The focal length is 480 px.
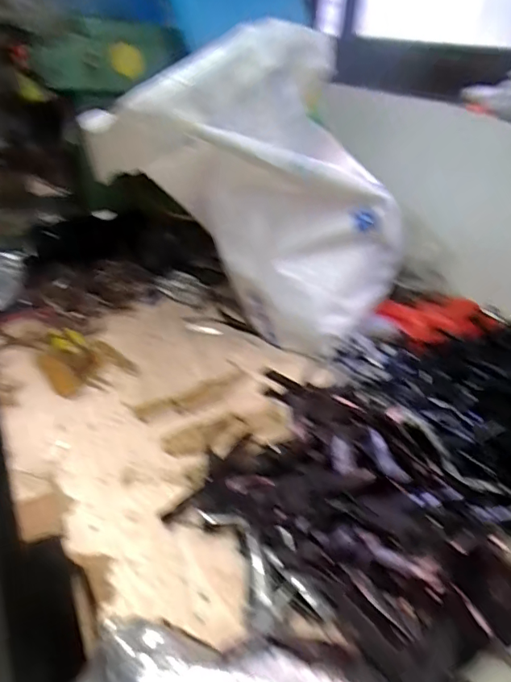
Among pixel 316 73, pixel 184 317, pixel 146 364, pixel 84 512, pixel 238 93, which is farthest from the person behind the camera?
pixel 184 317

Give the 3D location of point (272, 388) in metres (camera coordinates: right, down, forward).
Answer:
(0.026, 0.075, 0.762)

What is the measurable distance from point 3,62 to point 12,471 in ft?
2.78

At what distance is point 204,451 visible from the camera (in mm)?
628

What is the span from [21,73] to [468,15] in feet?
3.99

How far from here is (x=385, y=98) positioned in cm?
100.1

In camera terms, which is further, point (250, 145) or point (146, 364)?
point (146, 364)

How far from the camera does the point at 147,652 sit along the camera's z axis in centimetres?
38.6

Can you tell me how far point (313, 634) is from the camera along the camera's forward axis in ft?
1.44

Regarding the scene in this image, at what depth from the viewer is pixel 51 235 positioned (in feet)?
3.17

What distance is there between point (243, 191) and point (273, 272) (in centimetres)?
14.6

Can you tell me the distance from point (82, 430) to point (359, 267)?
48.5 centimetres

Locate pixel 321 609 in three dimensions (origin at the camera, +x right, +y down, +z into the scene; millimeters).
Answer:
(62, 250, 447)

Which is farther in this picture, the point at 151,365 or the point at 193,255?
the point at 193,255

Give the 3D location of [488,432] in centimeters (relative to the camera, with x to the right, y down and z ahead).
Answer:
(30.4, 11.9, 62.8)

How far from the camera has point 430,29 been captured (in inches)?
55.42

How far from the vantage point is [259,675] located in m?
0.38

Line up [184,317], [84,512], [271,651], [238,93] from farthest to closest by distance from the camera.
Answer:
[184,317], [238,93], [84,512], [271,651]

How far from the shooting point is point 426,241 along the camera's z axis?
38.44 inches

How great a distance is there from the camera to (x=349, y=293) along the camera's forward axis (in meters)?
0.79

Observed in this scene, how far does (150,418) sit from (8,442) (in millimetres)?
179

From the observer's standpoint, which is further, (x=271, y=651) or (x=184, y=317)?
(x=184, y=317)

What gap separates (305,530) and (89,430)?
1.045 ft
